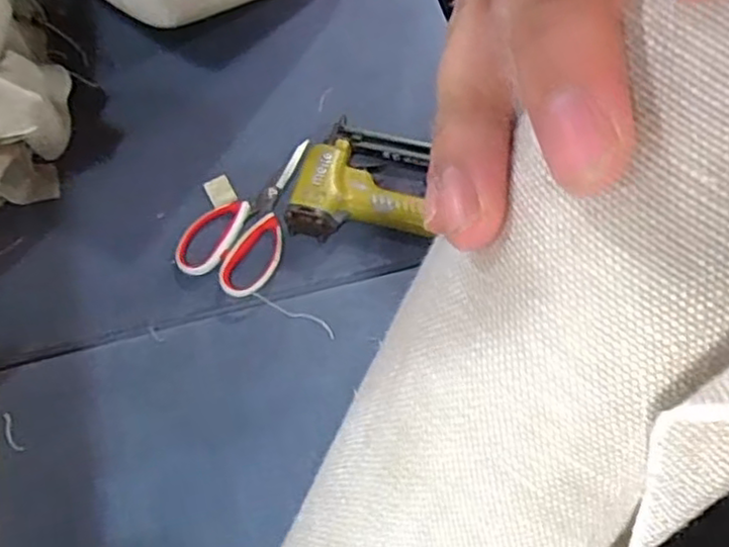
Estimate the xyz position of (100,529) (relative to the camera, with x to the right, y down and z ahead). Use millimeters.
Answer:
(-234, 227, 617)

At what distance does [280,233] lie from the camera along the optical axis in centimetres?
70.7

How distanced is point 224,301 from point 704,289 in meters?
0.616

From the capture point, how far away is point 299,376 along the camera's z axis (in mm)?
677

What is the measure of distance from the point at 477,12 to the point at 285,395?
563 millimetres

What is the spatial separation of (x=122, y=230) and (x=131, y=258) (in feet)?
0.122

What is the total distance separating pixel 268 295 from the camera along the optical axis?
695 millimetres

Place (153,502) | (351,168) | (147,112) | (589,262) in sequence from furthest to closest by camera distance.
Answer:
(147,112), (351,168), (153,502), (589,262)

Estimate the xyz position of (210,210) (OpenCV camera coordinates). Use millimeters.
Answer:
(-160, -65, 726)

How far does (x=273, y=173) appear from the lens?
0.754 meters

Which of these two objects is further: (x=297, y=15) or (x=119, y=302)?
(x=297, y=15)

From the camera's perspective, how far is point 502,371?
5.09 inches

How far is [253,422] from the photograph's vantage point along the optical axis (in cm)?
66.3

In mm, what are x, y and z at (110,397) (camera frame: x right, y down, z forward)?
(-244, 120, 671)

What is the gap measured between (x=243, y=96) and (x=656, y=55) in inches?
28.85

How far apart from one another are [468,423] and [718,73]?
76 millimetres

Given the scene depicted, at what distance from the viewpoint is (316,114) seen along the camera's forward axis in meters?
0.762

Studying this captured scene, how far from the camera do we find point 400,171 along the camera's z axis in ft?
2.378

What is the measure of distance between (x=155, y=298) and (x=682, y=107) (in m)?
0.654

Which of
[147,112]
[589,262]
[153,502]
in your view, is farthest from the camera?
[147,112]

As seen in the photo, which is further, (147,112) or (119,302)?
(147,112)

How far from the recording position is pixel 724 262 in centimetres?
10.8

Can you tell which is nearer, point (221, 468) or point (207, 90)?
point (221, 468)
